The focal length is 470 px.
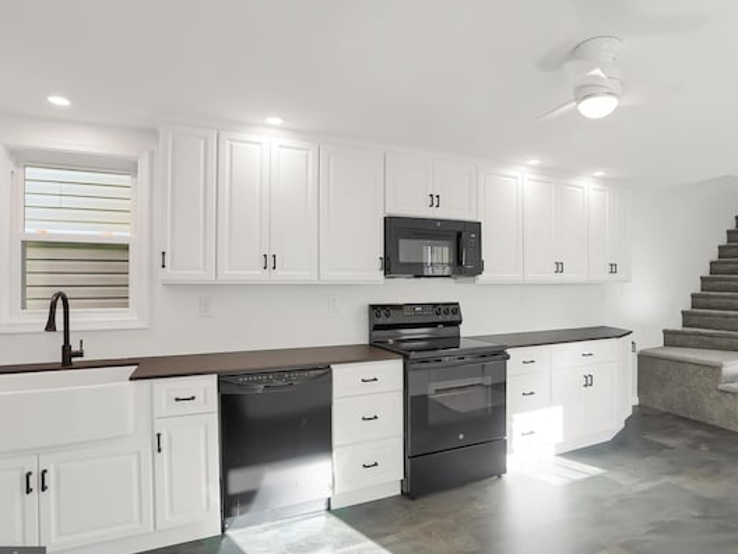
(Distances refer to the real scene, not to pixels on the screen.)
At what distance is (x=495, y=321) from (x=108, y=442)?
303 centimetres

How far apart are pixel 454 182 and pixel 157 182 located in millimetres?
2101

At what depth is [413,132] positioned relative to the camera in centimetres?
314

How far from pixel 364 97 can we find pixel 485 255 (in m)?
1.74

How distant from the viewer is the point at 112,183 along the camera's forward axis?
322 cm

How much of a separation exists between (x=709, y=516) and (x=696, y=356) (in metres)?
2.37

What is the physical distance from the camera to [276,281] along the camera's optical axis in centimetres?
311

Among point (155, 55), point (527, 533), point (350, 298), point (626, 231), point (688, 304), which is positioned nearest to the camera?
point (155, 55)

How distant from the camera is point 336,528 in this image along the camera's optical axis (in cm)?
270

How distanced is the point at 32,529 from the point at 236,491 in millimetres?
922

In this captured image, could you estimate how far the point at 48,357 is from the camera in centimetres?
295

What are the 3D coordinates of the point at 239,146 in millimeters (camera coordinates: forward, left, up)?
(3026, 809, 823)

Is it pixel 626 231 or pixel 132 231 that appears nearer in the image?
pixel 132 231

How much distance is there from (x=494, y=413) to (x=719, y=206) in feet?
15.5

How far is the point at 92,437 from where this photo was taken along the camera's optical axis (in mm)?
2377

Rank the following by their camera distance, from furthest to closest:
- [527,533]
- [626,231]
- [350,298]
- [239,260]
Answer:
[626,231], [350,298], [239,260], [527,533]

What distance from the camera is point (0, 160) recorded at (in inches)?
114

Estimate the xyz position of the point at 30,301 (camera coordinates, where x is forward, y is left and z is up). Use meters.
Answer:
(3.03, 2.08, -0.15)

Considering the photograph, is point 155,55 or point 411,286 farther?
point 411,286

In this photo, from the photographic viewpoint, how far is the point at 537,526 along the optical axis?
2.64 meters

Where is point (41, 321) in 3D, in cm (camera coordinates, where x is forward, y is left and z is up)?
(296, 197, -27)

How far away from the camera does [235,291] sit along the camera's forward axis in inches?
130
